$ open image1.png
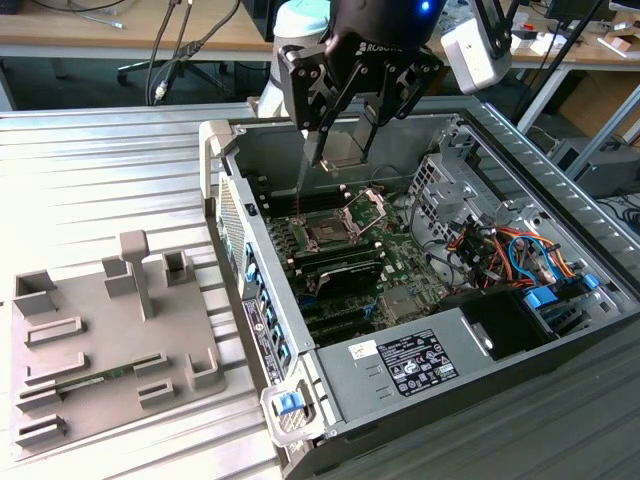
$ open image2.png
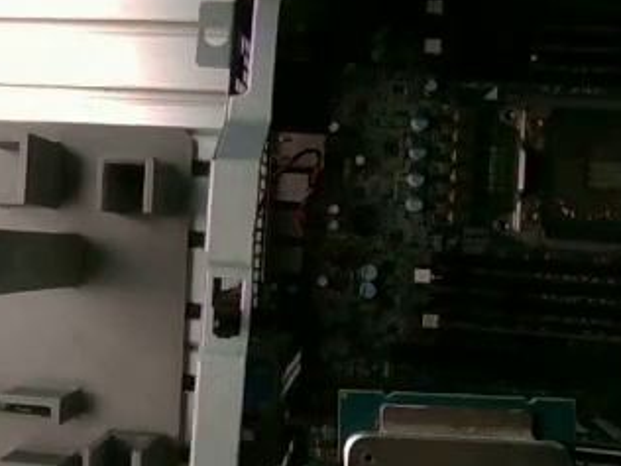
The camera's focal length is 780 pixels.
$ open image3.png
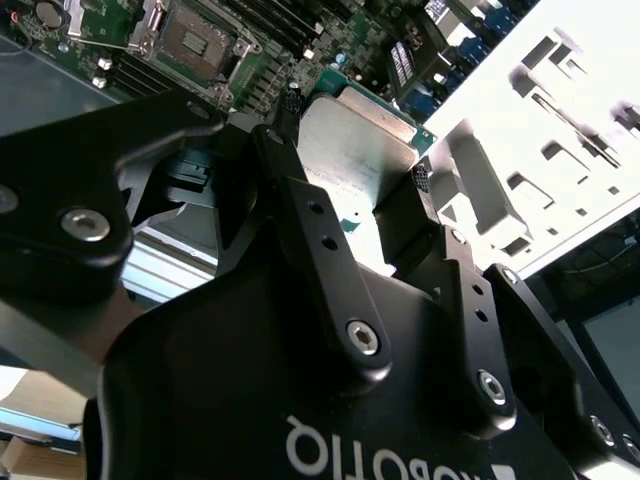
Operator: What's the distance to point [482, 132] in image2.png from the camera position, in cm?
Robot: Estimated at 39.7 cm.
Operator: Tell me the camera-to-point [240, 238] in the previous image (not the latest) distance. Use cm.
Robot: Roughly 25.9 cm.
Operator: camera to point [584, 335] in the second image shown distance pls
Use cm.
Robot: Its depth is about 39.0 cm.
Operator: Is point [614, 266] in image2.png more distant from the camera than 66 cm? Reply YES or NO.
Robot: NO
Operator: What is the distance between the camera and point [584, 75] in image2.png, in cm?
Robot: It's 39.3 cm away.
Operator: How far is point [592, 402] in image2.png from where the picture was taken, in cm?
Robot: About 39.1 cm from the camera.
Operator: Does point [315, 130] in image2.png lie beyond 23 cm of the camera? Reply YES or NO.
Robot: YES
